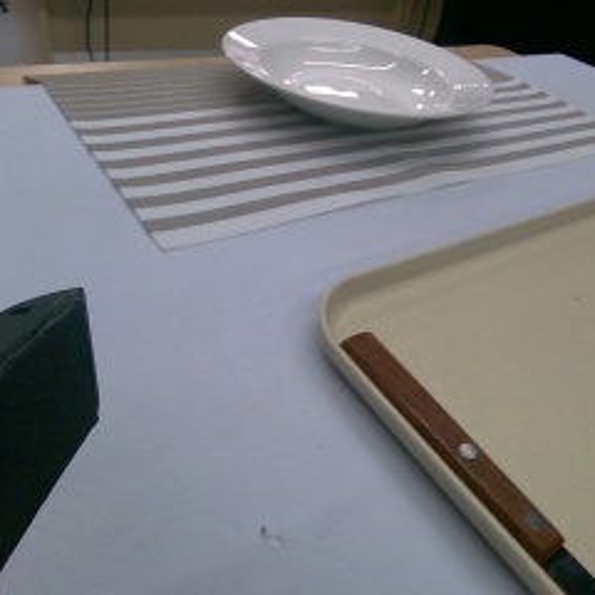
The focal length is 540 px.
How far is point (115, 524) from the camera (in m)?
0.157
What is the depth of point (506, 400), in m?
0.212
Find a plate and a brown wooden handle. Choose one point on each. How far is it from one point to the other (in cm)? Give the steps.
Plate: at (365, 78), depth ≈ 46.9 cm
Brown wooden handle: at (454, 445), depth ≈ 17.7 cm
Gap across the image ≈ 24.0 cm
Depth gap = 46.9 − 17.7 = 29.2 cm
Distance = √(gap across the image² + depth gap²) = √(24.0² + 29.2²) = 37.8 cm
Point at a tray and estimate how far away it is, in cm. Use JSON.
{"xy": [504, 313], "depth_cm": 25.3}
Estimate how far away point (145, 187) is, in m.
0.298
